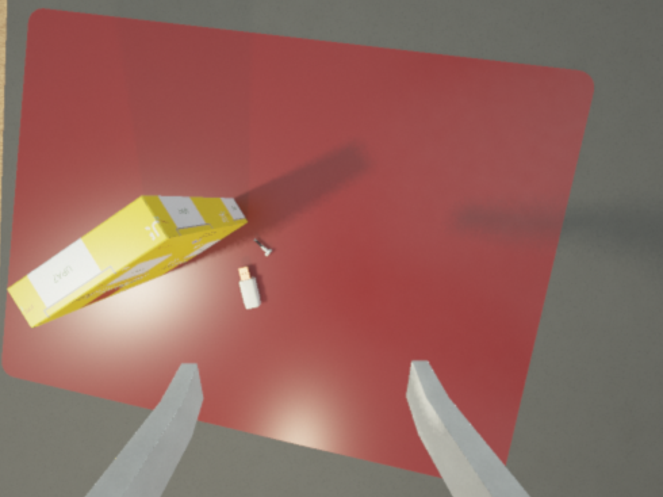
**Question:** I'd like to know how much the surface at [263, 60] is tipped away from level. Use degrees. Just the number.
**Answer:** 0

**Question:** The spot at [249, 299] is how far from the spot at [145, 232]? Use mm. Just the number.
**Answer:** 164

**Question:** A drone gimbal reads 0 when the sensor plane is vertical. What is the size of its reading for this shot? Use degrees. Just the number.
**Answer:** 82

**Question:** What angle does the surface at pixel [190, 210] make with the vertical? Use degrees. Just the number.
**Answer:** 0

